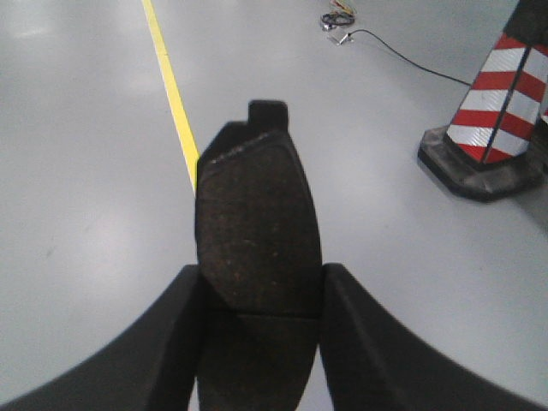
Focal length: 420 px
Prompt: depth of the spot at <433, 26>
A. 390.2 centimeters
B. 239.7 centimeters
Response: B

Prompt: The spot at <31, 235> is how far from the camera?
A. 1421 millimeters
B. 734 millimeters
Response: A

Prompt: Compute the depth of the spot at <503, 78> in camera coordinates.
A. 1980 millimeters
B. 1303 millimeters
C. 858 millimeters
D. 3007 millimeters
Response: B

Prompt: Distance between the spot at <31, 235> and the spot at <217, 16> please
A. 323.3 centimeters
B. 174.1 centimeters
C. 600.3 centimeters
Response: B

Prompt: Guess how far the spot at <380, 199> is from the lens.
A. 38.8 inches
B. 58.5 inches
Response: B

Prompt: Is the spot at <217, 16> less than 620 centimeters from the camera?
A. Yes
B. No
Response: A

